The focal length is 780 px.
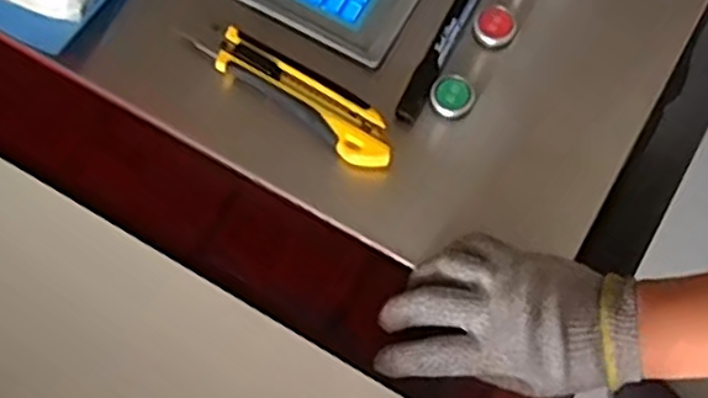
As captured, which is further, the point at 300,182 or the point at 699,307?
the point at 300,182

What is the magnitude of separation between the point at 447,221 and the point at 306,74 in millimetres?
133

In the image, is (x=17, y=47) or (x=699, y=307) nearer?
(x=699, y=307)

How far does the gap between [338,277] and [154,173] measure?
137mm

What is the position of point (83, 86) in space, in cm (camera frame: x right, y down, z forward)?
(-18.0, -7.4, 53.3)

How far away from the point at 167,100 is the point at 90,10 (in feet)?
0.257

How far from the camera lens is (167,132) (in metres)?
0.520

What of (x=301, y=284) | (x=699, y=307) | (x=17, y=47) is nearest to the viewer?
(x=699, y=307)

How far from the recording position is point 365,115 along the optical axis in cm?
50.3

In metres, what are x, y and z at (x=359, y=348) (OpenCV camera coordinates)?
(0.004, 0.092, 0.480)

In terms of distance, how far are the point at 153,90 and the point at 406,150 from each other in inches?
6.76

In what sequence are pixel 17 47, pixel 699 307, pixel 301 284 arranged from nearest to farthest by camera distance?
pixel 699 307
pixel 301 284
pixel 17 47

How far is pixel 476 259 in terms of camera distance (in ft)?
1.476

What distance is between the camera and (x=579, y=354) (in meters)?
0.435

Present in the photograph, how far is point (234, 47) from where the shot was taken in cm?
51.9

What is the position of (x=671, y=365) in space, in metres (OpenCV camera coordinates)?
(0.175, 0.092, 0.423)

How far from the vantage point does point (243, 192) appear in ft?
1.675

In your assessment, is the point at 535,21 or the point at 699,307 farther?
the point at 535,21

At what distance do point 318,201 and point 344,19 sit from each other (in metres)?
0.130

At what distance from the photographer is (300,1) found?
54.5 centimetres

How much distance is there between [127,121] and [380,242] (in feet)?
0.602

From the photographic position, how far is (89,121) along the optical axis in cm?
52.3

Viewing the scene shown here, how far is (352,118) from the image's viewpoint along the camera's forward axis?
0.504 m
